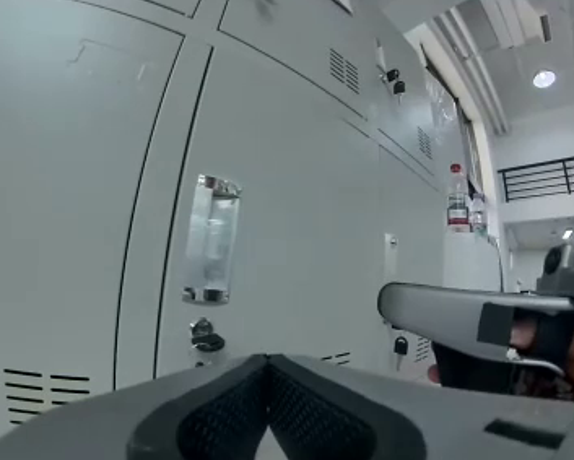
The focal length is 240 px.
Measured from the camera, the point at column 178, row 390 is 0.069 m away.
The camera is separated from the point at column 337, row 449 by 0.063 m.
The distance between the camera and the point at column 116, row 330 comes out to 0.150 m.
